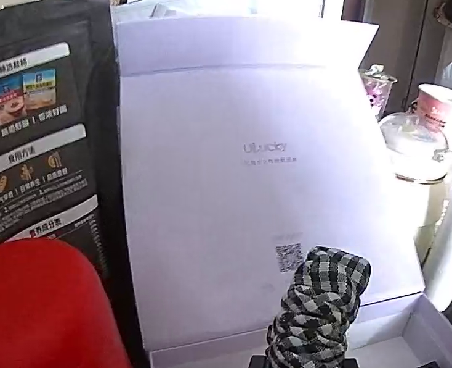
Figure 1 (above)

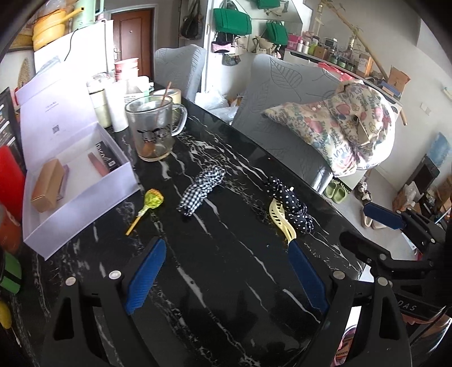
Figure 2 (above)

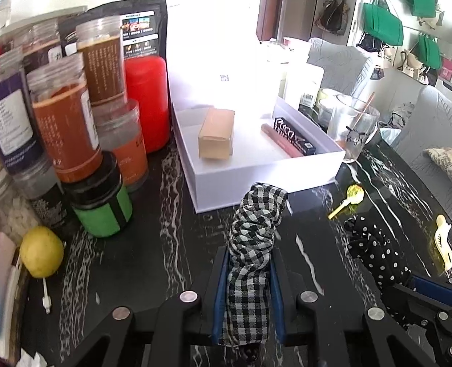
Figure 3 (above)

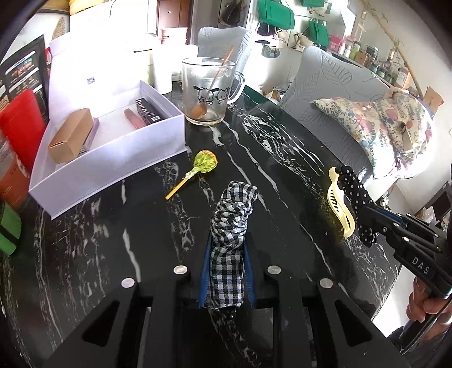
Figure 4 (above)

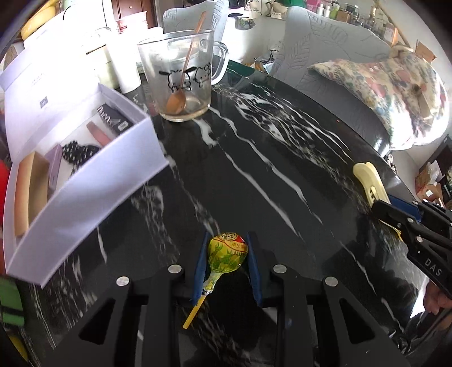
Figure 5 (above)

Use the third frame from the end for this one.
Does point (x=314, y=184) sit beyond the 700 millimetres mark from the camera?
no
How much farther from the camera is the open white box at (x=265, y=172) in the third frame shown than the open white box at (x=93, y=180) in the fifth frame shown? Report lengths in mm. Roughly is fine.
160 millimetres
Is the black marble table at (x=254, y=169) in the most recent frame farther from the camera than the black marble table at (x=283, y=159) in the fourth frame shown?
no
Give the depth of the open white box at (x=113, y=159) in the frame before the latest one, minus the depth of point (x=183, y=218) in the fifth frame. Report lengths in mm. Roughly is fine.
28 millimetres
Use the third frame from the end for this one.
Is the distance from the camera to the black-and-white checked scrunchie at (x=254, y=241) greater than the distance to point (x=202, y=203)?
no
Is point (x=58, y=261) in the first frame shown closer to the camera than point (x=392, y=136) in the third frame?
yes
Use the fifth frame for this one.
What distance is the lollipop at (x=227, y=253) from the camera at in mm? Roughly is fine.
about 105 millimetres
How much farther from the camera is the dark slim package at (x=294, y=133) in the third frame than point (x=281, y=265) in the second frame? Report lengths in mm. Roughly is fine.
175 millimetres
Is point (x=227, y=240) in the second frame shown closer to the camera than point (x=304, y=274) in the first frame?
no
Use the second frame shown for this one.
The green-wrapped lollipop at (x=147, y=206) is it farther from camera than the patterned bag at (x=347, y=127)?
no
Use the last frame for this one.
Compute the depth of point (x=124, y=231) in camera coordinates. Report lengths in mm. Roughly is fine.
about 131 millimetres
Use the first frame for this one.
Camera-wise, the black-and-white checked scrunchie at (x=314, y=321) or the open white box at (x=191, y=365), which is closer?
the black-and-white checked scrunchie
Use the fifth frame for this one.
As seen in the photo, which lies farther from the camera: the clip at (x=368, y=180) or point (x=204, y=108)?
point (x=204, y=108)
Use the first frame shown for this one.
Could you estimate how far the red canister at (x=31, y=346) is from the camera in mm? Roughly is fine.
about 129 millimetres
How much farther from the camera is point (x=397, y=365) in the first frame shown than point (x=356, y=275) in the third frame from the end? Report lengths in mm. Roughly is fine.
56 millimetres
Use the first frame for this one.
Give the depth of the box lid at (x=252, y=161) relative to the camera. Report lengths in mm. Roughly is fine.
about 293 millimetres
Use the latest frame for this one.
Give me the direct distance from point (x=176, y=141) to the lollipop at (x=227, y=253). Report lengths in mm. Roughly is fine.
about 135 millimetres
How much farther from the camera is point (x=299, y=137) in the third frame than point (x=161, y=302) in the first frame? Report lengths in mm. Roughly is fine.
131 millimetres
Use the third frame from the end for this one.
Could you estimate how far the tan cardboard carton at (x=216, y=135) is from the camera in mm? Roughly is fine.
about 305 millimetres
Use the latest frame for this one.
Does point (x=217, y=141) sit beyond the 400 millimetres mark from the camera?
no
